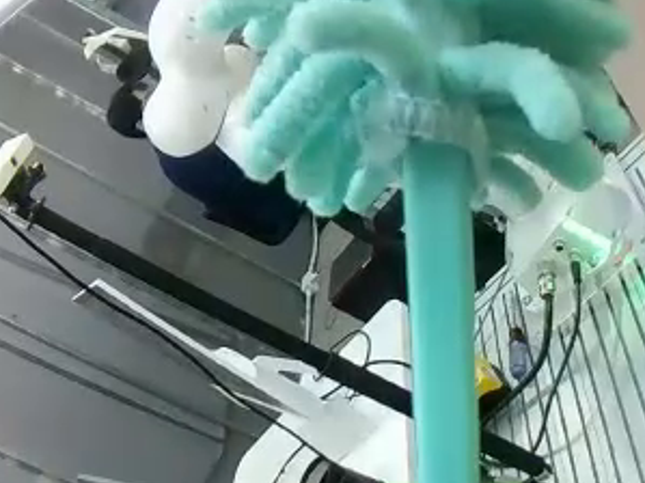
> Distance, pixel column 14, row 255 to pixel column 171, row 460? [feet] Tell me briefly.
Between pixel column 14, row 255 and pixel column 171, row 460, the distance is 4.2 feet.
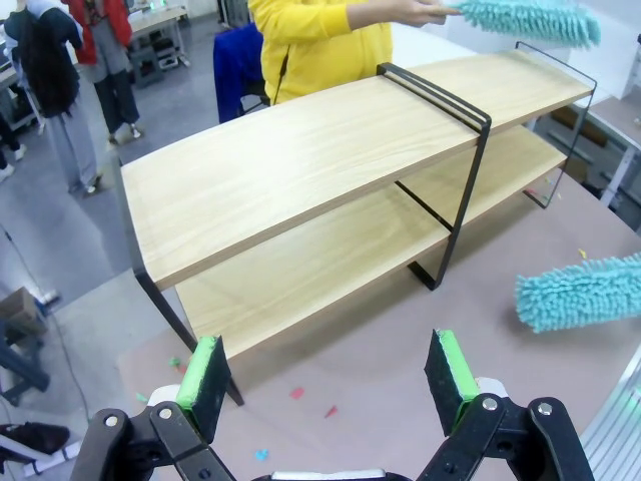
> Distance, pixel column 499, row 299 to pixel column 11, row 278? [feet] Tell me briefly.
Between pixel column 499, row 299 and pixel column 11, row 278, the distance is 8.6 feet.
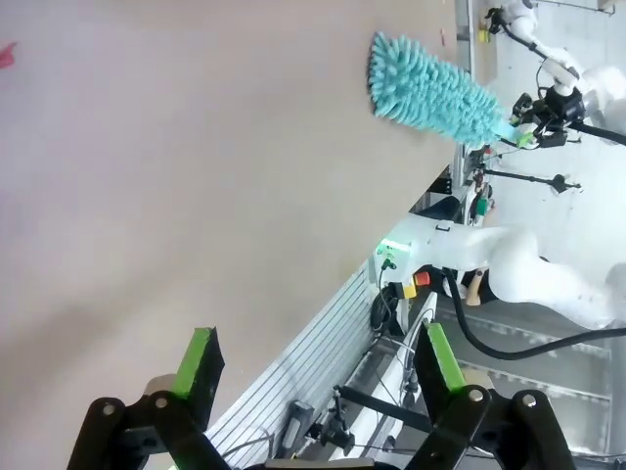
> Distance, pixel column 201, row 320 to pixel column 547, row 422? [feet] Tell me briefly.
Between pixel column 201, row 320 and pixel column 547, row 422, the distance is 0.8 feet.
